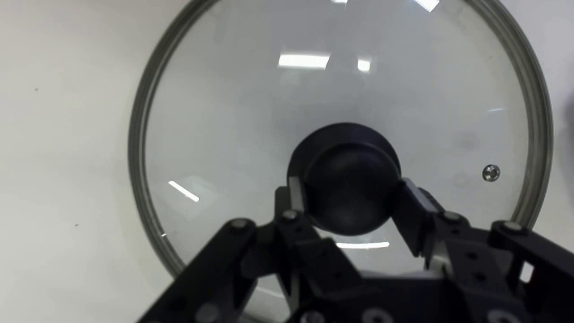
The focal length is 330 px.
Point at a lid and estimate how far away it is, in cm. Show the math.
Pixel: (267, 70)
Edges: (129, 145), (546, 89)
Size in the image = sqrt((546 - 129)^2 + (145 - 89)^2) = 421 px
Real size: about 25.2 cm
Depth = focal length * real size / size in the image = 330 * 25.2 / 421 = 19.8 cm
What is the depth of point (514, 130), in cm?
20.2
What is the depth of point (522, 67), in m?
0.19
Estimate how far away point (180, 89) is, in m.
0.20
